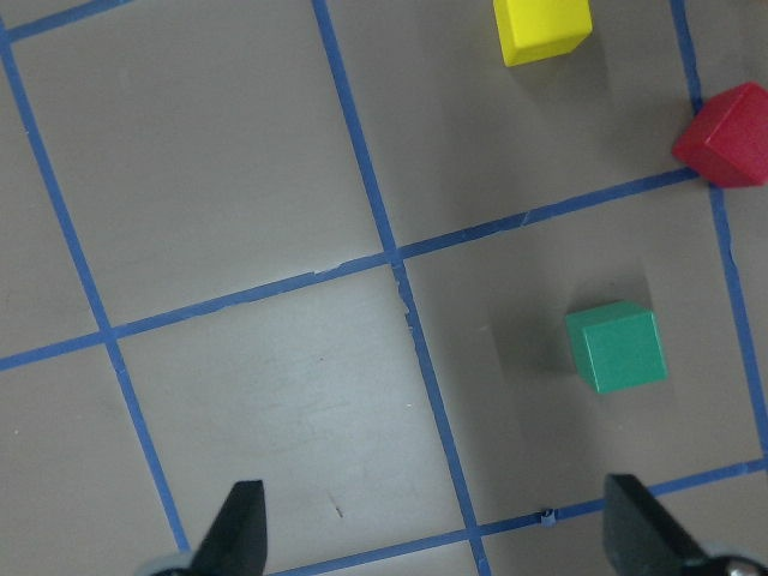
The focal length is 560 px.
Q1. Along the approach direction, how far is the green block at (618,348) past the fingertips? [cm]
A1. 22.0 centimetres

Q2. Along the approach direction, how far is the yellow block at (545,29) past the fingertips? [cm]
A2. 21.5 centimetres

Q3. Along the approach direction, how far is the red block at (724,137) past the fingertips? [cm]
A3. 21.3 centimetres

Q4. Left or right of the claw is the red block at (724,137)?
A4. right

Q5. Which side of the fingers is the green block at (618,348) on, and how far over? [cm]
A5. 14.3 centimetres right

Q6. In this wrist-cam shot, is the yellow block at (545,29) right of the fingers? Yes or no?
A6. yes

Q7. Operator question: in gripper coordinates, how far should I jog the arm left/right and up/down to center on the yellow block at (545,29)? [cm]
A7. 8.6 centimetres right and 19.9 centimetres up

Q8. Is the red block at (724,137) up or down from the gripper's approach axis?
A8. up

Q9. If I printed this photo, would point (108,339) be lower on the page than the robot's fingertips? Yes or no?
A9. no

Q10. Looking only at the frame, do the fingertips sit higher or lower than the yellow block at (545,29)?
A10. lower

